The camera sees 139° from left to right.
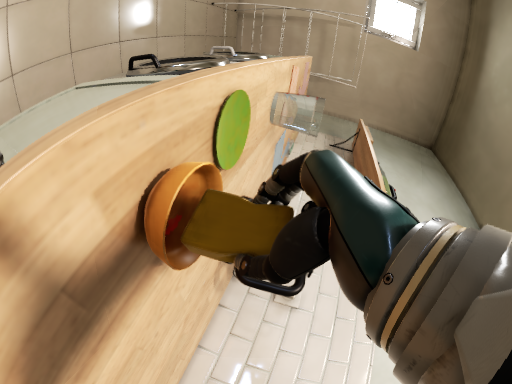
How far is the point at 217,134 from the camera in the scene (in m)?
0.286

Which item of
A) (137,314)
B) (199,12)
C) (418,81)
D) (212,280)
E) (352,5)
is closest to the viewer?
(137,314)

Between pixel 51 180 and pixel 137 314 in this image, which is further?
pixel 137 314

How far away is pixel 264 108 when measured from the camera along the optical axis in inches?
19.94

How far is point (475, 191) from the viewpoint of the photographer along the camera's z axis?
102.9 centimetres

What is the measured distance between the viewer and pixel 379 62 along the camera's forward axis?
158.4 centimetres

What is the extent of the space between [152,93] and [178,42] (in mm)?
1494

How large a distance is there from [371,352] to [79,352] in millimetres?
741

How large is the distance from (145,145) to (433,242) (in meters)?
0.206

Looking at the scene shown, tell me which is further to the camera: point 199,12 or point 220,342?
point 199,12

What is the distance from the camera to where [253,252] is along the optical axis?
168 mm

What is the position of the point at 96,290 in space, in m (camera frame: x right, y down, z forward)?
(-0.143, 0.089, 0.138)

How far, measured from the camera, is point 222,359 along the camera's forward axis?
0.461 metres

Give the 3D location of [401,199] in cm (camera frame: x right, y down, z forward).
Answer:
(89.2, 4.6, 108.5)

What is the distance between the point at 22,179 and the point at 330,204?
17.0cm

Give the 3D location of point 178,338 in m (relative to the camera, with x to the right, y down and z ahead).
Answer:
(-0.158, 0.300, 0.340)

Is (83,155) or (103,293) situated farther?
(103,293)

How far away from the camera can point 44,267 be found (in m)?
0.086

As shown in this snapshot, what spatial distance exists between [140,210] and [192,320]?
1.133ft

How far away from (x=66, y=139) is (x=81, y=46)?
1.047 m

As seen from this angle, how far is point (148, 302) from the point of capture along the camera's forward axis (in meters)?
0.225

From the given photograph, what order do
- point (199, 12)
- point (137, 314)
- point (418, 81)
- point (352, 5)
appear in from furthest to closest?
point (418, 81)
point (352, 5)
point (199, 12)
point (137, 314)

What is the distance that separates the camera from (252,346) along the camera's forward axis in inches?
19.72
